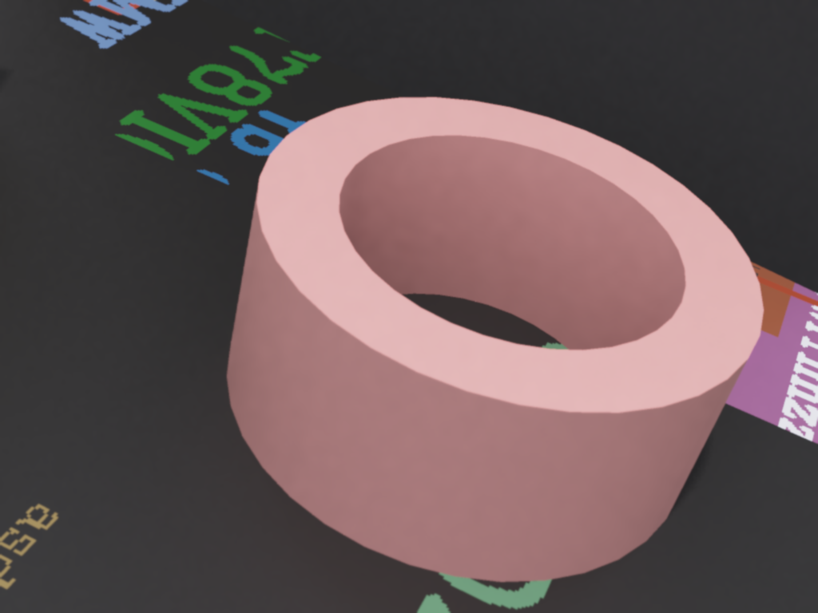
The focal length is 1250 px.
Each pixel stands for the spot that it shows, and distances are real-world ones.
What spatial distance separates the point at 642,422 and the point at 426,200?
0.094 metres

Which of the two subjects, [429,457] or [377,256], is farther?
[377,256]

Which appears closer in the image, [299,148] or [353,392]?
[353,392]

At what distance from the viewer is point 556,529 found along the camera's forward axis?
0.803 ft

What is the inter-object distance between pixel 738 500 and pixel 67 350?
15.6 centimetres

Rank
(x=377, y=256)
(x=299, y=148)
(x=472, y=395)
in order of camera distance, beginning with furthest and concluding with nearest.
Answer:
(x=377, y=256)
(x=299, y=148)
(x=472, y=395)

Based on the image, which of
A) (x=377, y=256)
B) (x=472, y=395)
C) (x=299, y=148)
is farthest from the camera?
(x=377, y=256)

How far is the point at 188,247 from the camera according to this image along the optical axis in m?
0.316

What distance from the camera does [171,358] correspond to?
11.12 inches

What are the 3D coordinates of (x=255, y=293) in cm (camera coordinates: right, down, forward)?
(-3.1, -0.3, 25.3)

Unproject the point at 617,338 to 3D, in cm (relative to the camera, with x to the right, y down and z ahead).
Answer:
(5.0, 0.8, 30.0)

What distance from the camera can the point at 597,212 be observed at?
29.7 centimetres

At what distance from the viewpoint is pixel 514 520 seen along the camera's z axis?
24.1 centimetres

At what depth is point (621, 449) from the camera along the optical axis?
0.769ft

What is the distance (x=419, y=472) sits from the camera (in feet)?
0.774

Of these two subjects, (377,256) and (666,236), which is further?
(377,256)

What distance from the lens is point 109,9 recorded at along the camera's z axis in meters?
0.406

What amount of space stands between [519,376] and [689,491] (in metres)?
0.078

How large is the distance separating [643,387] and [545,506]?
30 millimetres

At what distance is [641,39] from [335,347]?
0.169m

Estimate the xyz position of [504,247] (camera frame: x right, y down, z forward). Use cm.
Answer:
(2.4, -1.5, 31.4)

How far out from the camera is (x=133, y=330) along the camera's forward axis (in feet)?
0.943

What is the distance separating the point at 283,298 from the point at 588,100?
6.47 inches
